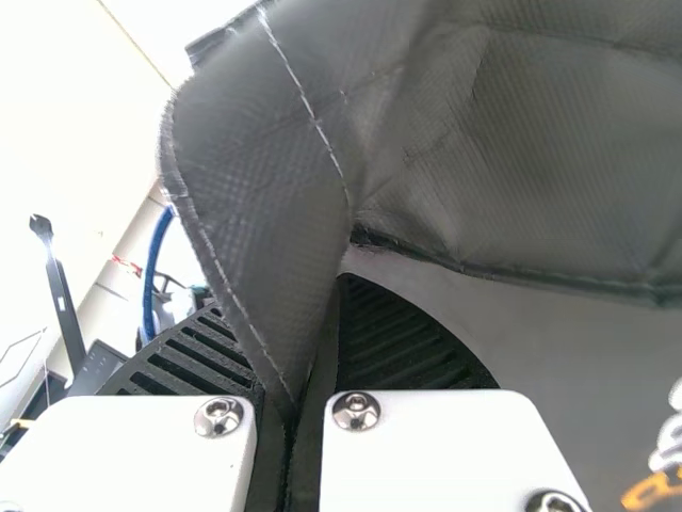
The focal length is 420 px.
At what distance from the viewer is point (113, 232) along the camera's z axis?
12.801ft

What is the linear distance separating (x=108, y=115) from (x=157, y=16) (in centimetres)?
95.7

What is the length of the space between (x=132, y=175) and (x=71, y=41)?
127.0 centimetres

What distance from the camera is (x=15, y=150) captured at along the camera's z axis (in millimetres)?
2705

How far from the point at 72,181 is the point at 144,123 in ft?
2.548

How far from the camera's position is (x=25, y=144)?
274.4 cm

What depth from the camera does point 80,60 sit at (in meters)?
2.809

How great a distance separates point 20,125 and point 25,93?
20.6 cm

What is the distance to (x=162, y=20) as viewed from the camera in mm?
2668

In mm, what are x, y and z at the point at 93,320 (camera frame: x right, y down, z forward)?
(-2596, 681, 4338)

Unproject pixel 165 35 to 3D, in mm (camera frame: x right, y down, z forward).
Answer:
(-1190, -1484, 2804)

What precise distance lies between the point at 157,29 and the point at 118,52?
0.476 m

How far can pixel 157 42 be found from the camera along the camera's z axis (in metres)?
2.919

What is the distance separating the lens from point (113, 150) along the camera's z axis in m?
3.432

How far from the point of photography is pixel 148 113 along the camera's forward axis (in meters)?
3.579

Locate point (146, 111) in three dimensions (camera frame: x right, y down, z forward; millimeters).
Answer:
(-1663, -1224, 3541)

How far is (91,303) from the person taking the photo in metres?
4.356
